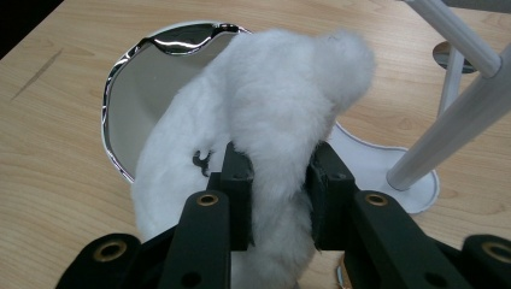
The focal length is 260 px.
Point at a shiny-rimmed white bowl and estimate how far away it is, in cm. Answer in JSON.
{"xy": [158, 65], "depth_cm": 18.5}
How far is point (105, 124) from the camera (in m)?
0.17
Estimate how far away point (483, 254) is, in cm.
5.4
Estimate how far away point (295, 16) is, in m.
0.34
